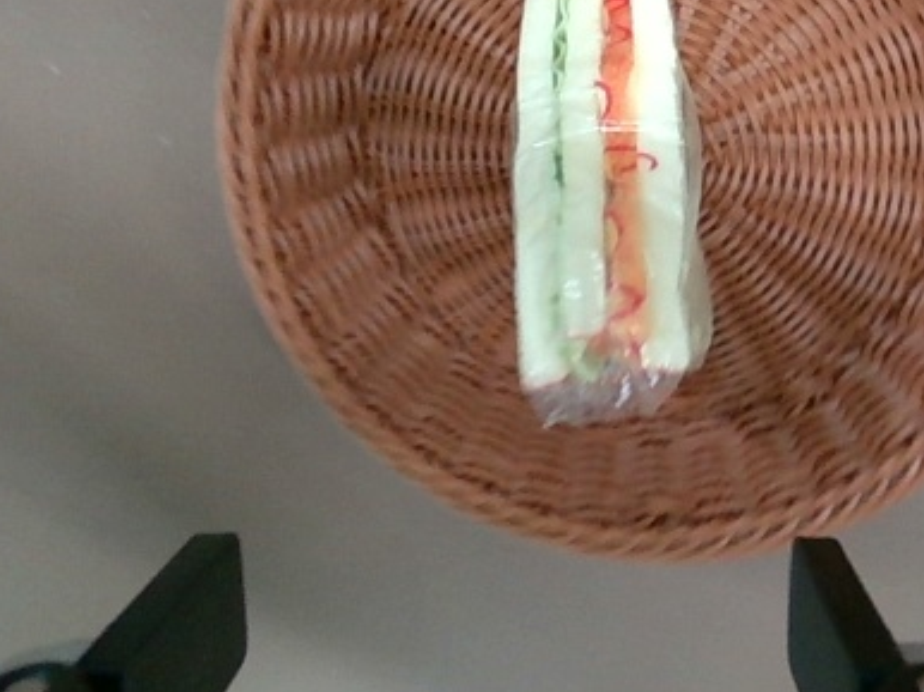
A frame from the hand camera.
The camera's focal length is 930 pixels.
### my fingertips and the sandwich located at (606, 202): how far apart? Report lengths in mm. No need to be exact.
120 mm

### How far is the fingertip position from the basket located at (913, 384)? Report lengths in mm. No need to be exact.
212 mm

